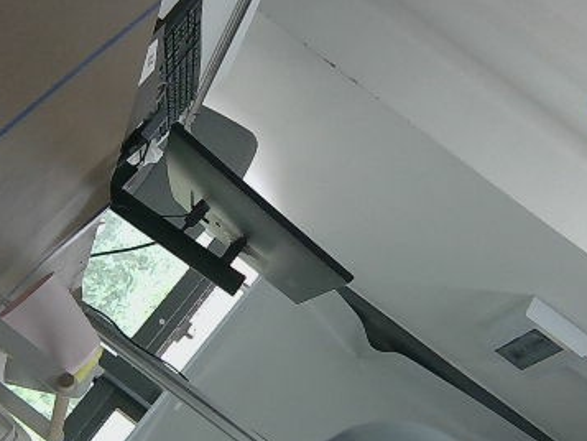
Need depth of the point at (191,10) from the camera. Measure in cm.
~117.7 cm
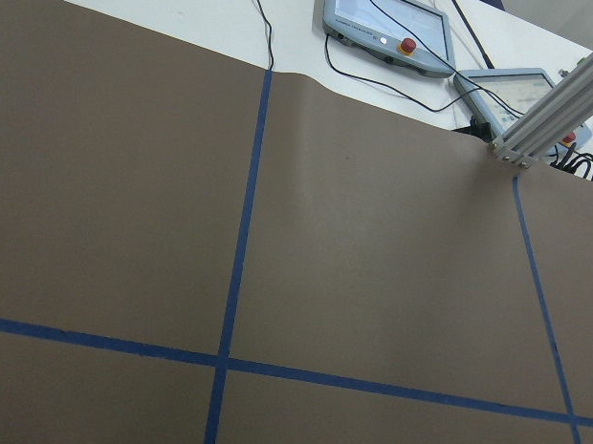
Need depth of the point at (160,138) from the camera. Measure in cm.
~49.3 cm
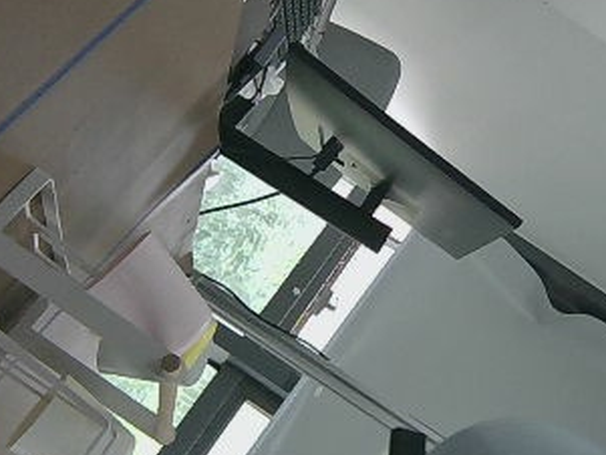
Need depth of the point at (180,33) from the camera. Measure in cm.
~79.3 cm
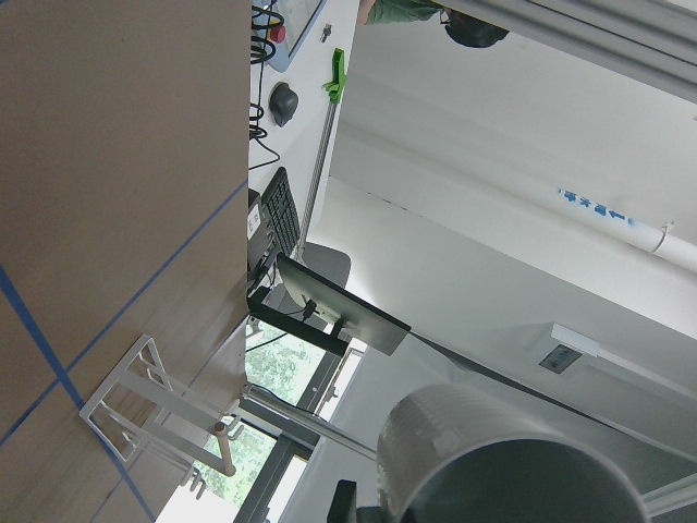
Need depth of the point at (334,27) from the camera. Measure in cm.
~116.9 cm
